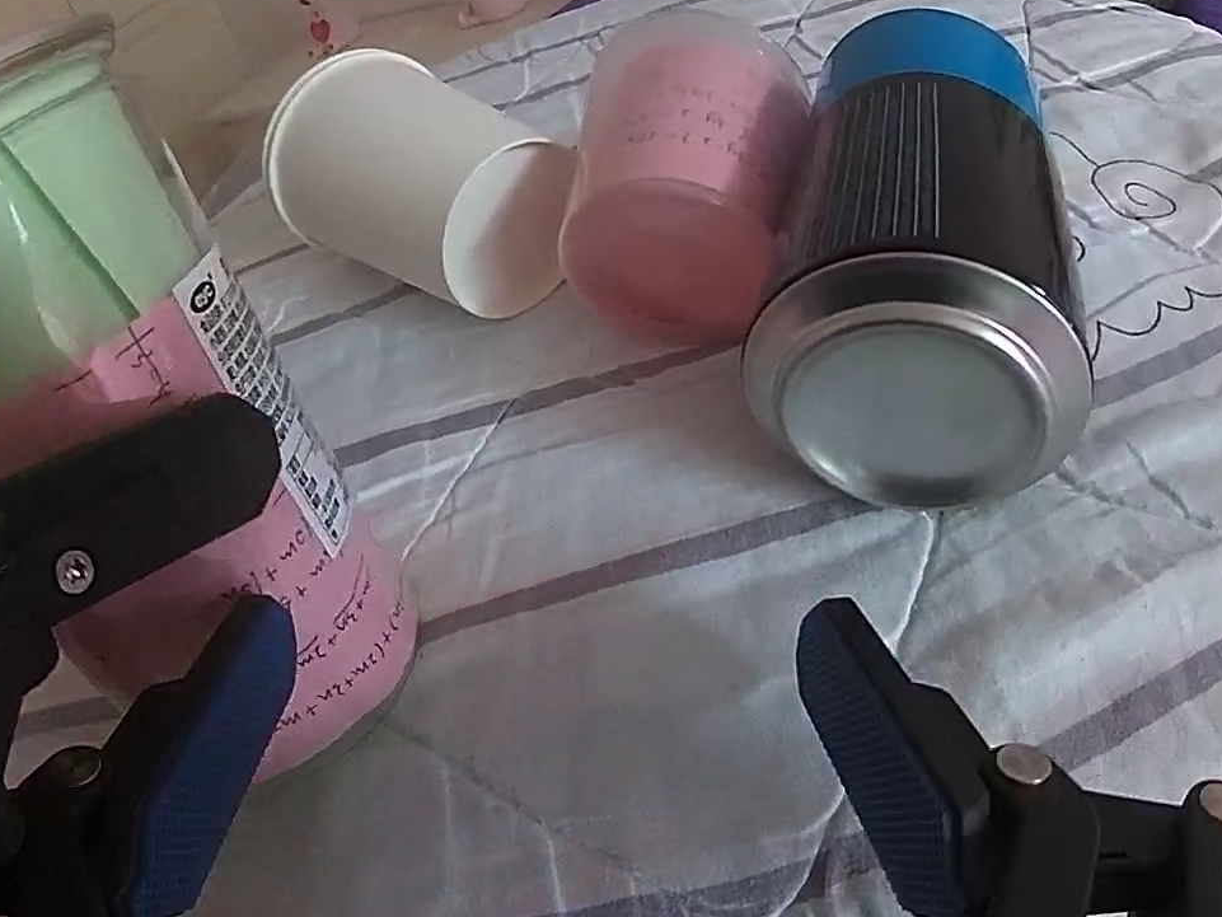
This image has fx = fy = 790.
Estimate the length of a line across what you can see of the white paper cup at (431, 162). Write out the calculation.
True size ≈ 5.8 cm
Edge pixels: (383, 271), (462, 93)
Size in pixels = sqrt((462 - 383)^2 + (271 - 93)^2) = 195 px
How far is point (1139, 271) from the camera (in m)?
0.16
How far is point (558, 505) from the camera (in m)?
0.17
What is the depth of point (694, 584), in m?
0.15
